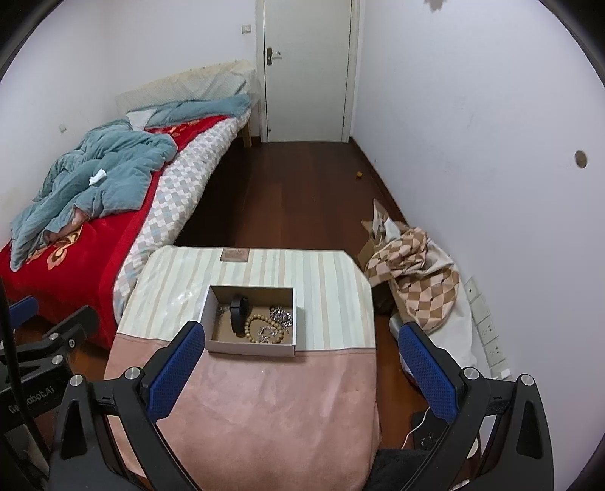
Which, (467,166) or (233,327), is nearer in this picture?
(233,327)

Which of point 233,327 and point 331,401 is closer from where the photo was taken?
point 331,401

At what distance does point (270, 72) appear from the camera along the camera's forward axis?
1668 mm

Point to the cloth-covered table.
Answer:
[264,396]

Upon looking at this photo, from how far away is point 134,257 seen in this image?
21.35 inches

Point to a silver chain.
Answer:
(281, 315)

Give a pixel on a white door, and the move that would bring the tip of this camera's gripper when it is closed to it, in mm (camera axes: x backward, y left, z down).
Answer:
(308, 68), offset (-1527, -70, -1805)

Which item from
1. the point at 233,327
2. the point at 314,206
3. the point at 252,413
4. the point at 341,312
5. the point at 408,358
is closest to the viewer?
the point at 408,358

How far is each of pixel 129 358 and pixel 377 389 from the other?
2.670 feet

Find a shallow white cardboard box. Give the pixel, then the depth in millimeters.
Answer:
[249, 348], 388 millimeters

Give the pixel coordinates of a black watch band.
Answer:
(238, 309)

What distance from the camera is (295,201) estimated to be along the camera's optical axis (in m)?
1.517

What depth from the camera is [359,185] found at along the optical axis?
168.1cm

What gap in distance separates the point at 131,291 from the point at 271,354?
16.44 inches

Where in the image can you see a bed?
[76, 226]

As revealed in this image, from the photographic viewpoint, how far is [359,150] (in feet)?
6.524

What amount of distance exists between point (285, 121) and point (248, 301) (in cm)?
217.8

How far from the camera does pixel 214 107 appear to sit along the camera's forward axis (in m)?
1.464

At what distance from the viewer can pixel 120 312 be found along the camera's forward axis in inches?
18.17

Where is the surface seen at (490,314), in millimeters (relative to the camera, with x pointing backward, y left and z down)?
(-599, -667, 204)

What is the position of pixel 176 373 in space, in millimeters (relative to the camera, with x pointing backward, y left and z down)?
(-76, 50, 47)

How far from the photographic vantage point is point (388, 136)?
1.374 metres

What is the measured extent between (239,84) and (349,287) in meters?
2.052
